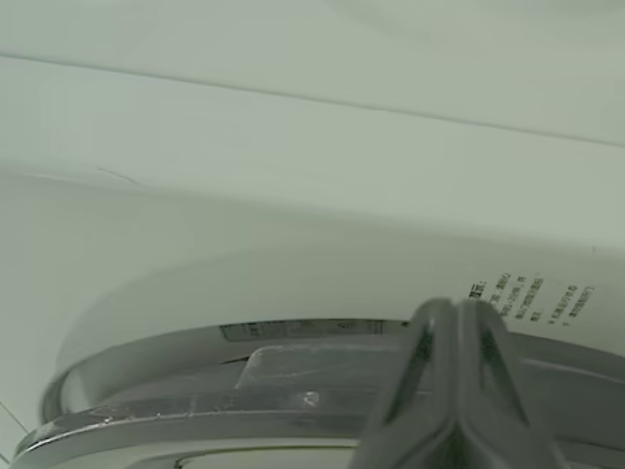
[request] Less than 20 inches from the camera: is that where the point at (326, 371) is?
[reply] Yep
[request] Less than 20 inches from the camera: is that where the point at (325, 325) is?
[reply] Yep
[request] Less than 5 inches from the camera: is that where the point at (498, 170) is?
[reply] Nope
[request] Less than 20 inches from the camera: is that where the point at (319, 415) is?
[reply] Yep
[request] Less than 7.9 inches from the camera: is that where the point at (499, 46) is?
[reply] Nope
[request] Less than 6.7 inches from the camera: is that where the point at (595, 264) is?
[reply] Nope
